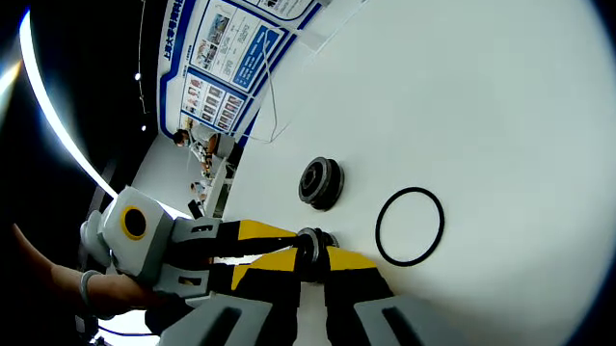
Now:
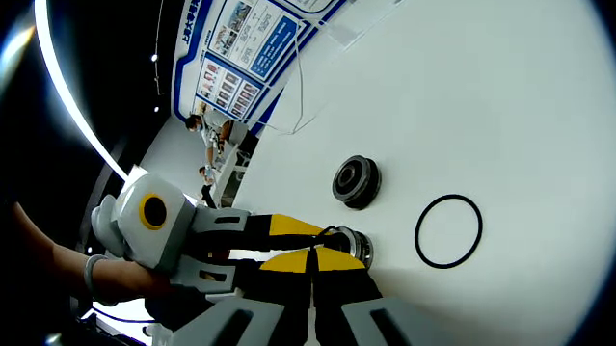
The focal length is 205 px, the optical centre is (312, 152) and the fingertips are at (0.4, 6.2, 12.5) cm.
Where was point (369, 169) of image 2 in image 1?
[330, 170]
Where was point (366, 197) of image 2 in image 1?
[330, 197]
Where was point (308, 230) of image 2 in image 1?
[274, 233]
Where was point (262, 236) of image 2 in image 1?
[233, 241]
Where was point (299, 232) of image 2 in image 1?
[264, 235]
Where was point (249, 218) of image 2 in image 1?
[220, 225]
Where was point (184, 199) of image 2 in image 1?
[163, 211]
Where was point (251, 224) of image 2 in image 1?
[222, 230]
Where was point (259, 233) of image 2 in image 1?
[230, 239]
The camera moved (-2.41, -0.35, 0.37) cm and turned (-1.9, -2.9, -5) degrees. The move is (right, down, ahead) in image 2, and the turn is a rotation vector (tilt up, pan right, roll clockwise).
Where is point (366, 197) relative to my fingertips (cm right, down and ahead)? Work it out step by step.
Match in image 1: (330, 197)
Lens distortion: too large to triangulate
Depth ≈ 15.4 cm
Right of the camera ≈ 4.3 cm
Down from the camera ≈ 3.5 cm
From the fingertips = (right, down, depth) − fingertips = (4.3, 3.5, 15.4) − (0.4, 6.2, 12.5) = (3.9, -2.7, 2.9) cm
Is that point where the fingertips would close? no
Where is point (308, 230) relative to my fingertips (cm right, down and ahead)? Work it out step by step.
Match in image 1: (274, 233)
Lens distortion: too large to triangulate
Depth ≈ 14.1 cm
Right of the camera ≈ -0.2 cm
Down from the camera ≈ 5.7 cm
From the fingertips = (right, down, depth) − fingertips = (-0.2, 5.7, 14.1) − (0.4, 6.2, 12.5) = (-0.6, -0.5, 1.6) cm
Is that point where the fingertips would close? no
